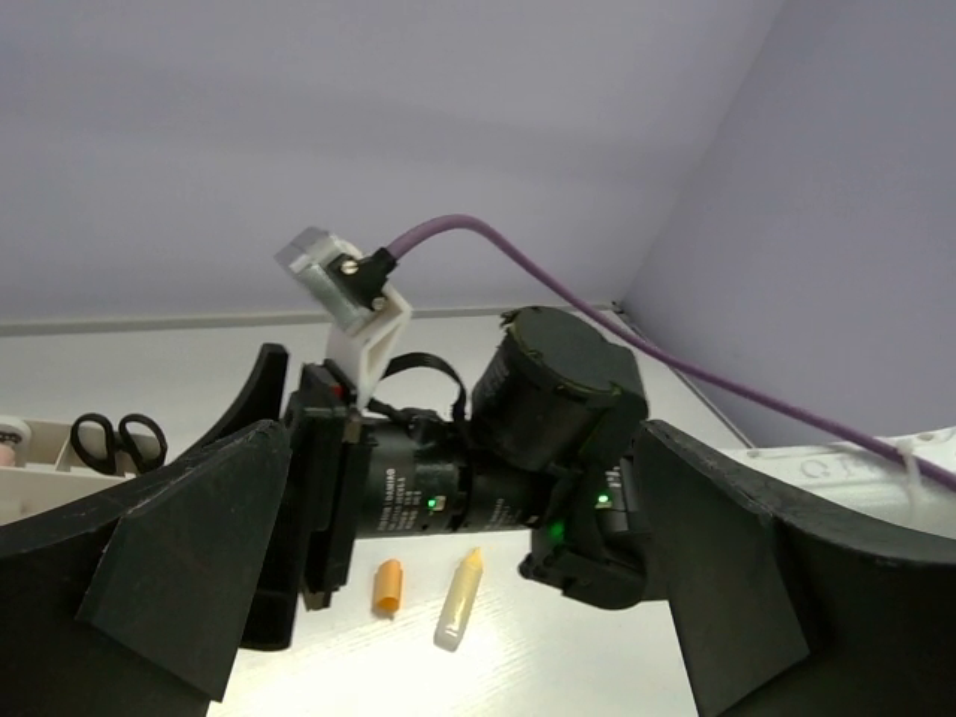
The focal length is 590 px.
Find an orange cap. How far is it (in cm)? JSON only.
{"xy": [386, 601], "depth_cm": 50.2}
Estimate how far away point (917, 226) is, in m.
0.733
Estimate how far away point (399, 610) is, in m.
0.514
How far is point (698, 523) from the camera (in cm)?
10.9
